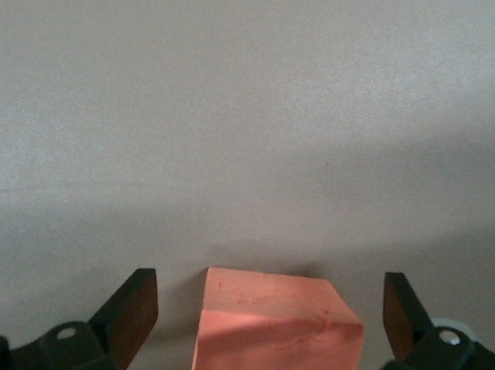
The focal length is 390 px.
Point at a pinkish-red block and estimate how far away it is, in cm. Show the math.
Location: (270, 327)
Edge pixels: (199, 324), (362, 342)
Span in the image = sqrt((362 - 199)^2 + (342 - 324)^2) = 164 px
Physical span: about 5.9 cm
Depth = focal length * physical span / span in the image = 390 * 5.9 / 164 = 14.0 cm
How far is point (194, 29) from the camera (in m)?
0.193
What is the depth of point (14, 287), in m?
0.177
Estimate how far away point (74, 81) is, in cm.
18.4
